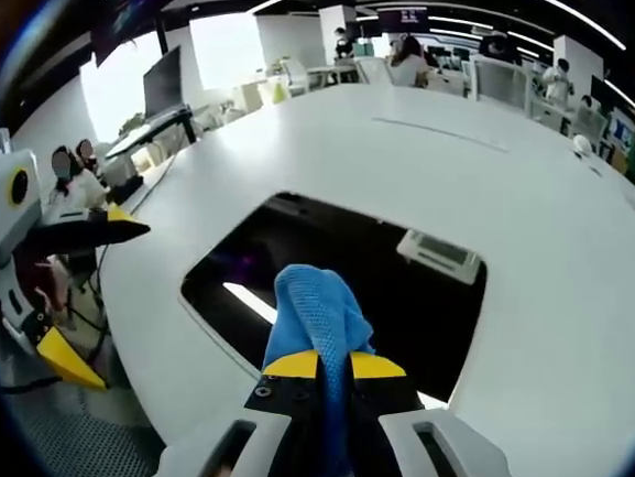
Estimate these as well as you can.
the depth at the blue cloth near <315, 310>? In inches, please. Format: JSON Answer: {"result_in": 4.3}
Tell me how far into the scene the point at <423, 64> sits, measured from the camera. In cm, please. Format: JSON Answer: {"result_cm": 154.2}
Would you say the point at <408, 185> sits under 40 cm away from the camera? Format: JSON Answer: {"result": true}
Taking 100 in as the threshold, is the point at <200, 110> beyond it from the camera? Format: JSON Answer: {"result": false}
